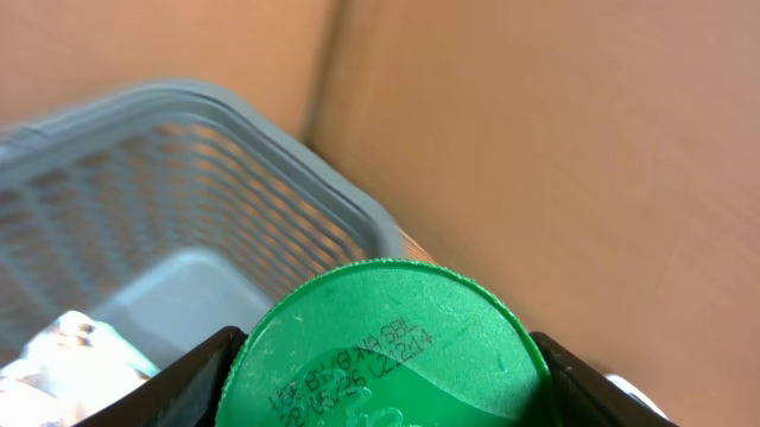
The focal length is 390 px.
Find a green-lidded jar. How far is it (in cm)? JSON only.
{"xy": [388, 348], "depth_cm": 7.0}
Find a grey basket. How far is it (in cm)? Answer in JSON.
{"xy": [178, 214], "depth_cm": 46.2}
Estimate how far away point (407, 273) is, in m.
0.075
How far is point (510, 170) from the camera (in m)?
0.552
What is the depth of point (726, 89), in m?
0.372
